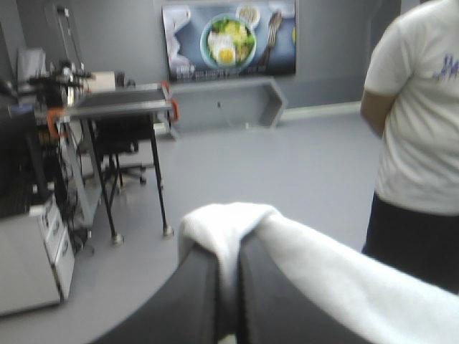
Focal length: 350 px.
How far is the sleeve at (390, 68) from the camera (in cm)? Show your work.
True size ≈ 18.9 cm
Endpoints: (384, 94), (401, 30)
Size in pixels = √((401 − 384)² + (94 − 30)²) = 66 px
Distance = focal length × true size ÷ size in pixels = 350 × 18.9 ÷ 66 = 100.2 cm
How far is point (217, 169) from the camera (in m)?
3.81
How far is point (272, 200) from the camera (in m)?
3.02
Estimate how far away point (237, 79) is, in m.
5.10
